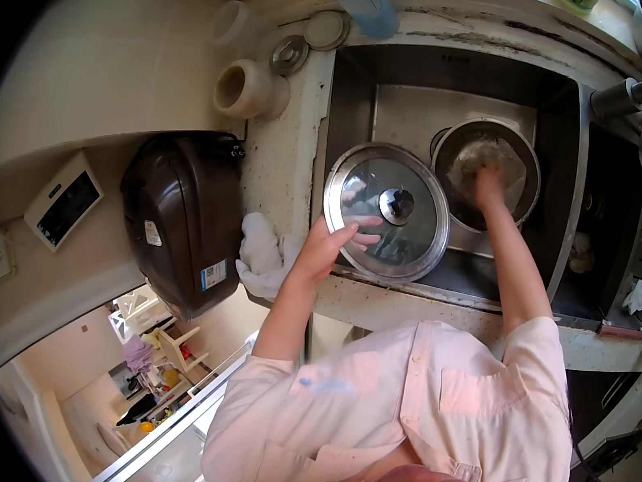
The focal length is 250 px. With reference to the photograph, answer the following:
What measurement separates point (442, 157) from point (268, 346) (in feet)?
1.58

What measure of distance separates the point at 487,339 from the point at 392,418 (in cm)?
27.5

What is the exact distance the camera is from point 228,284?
18.97 inches

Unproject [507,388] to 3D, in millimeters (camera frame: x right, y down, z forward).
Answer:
(191, 156, 173)

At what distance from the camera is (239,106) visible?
0.33 m

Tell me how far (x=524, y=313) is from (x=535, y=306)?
1.8 centimetres

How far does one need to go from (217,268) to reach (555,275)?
58.2 centimetres

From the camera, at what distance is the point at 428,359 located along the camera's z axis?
258mm

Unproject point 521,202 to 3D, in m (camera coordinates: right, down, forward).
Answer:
(0.409, -0.083, 0.388)

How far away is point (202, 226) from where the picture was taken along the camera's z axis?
14.40 inches

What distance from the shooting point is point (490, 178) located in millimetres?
369

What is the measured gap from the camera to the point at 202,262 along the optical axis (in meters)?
0.39

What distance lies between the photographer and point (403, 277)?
14.30 inches

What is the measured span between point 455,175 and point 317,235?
1.119 feet

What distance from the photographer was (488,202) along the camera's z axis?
35.4cm

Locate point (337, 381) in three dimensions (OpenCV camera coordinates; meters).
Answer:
(0.016, 0.158, 0.249)

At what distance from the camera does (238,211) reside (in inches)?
18.07
